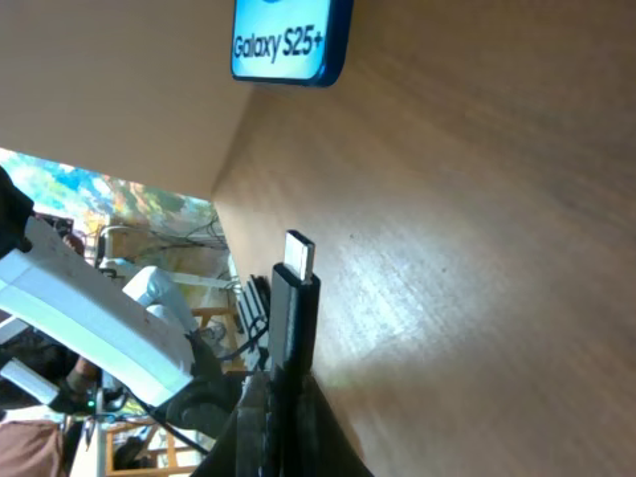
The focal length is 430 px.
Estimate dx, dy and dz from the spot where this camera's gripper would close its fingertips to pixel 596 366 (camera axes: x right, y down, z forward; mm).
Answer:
(171, 41, 168)

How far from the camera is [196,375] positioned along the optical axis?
0.404 m

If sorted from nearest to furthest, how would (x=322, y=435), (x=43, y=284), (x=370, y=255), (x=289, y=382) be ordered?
(x=322, y=435)
(x=289, y=382)
(x=43, y=284)
(x=370, y=255)

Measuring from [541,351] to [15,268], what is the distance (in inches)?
14.26

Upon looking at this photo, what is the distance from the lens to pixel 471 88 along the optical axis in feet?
1.254

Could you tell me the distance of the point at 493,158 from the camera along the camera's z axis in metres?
0.350

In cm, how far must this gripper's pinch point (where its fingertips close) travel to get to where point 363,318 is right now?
35.5

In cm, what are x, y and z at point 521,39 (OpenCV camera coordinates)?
(16.1, -15.9, 35.0)

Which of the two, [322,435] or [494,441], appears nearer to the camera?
[322,435]

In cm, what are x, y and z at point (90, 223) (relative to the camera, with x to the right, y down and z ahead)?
(-137.8, -9.2, 251.8)

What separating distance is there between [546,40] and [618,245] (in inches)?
6.57

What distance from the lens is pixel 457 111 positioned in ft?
1.278

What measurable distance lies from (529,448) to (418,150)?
0.862 feet

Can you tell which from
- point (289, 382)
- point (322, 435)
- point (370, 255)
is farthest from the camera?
point (370, 255)

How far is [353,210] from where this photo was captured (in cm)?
49.2

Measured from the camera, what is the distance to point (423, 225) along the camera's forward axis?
0.398 metres

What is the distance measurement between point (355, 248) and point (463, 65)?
0.206 meters

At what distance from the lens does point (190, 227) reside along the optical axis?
2727 millimetres

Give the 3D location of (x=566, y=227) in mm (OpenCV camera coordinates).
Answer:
(163, -7, 293)

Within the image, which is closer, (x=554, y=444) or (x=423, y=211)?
(x=554, y=444)

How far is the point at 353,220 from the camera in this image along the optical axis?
0.488 metres

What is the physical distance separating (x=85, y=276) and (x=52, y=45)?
543mm

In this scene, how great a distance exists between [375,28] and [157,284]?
159.6 centimetres

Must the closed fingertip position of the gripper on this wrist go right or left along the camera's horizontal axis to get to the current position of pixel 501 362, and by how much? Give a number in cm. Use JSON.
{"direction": "right", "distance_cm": 13.6}

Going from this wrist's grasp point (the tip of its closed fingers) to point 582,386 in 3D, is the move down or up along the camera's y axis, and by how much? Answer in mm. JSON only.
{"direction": "down", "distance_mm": 55}

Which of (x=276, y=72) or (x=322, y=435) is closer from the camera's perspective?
(x=322, y=435)

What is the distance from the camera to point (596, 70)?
296mm
